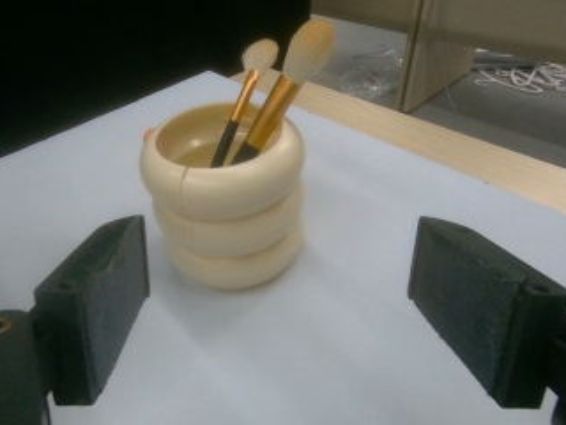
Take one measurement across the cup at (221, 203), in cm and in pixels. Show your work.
Physical size ≈ 12.6 cm
Edges: (221, 103), (221, 287)
Size in pixels = 287 − 103 = 184 px
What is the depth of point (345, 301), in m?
0.251
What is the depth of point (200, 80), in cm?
53.2
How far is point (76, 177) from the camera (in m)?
0.383
